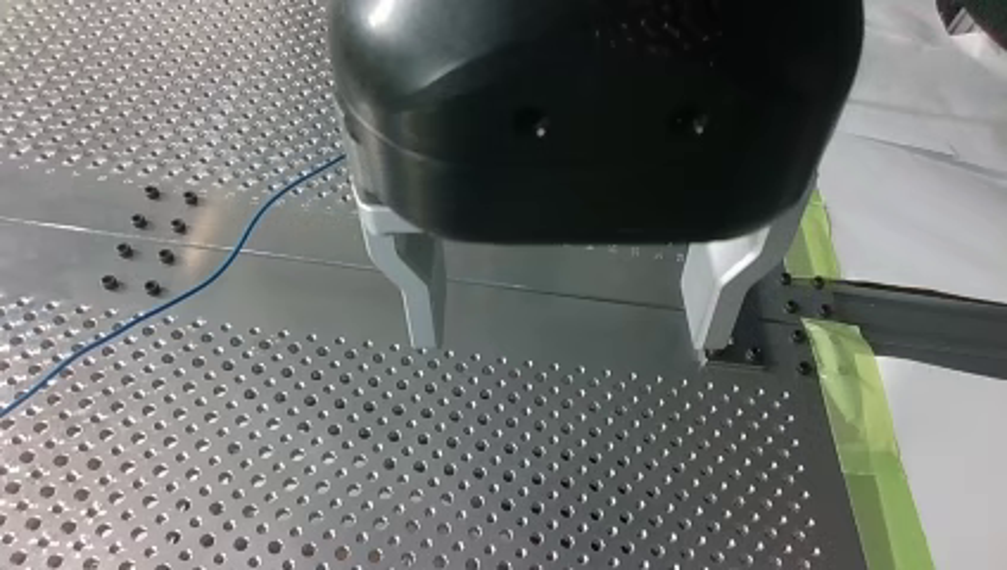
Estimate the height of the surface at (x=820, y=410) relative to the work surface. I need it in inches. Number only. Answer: 0.0
